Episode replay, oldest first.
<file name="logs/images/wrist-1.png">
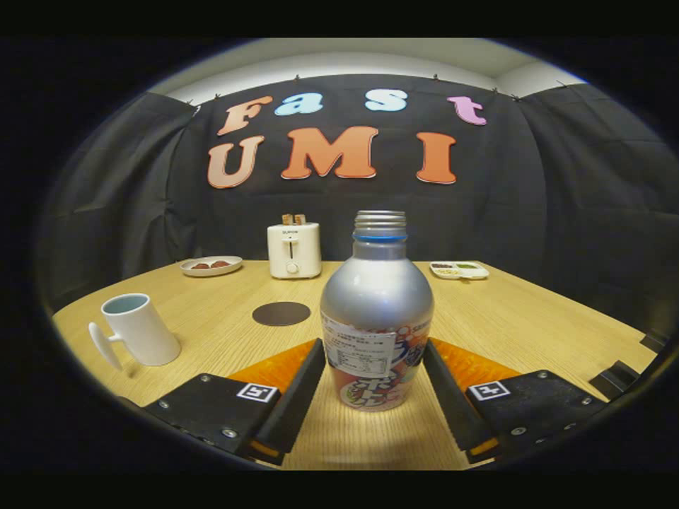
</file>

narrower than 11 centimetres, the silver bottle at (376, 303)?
Yep.
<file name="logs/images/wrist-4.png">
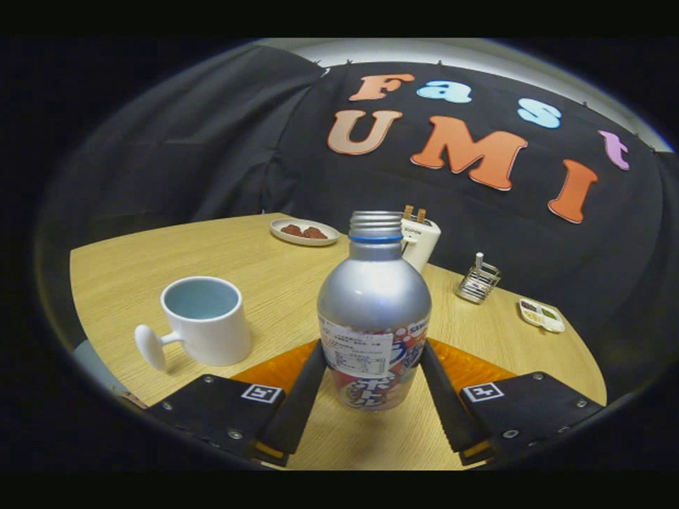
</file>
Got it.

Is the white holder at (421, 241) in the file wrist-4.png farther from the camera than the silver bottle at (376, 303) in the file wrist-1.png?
Yep.
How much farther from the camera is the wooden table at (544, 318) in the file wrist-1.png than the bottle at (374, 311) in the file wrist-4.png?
18.9 centimetres.
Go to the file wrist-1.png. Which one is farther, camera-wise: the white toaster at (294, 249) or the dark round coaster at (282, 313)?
The white toaster.
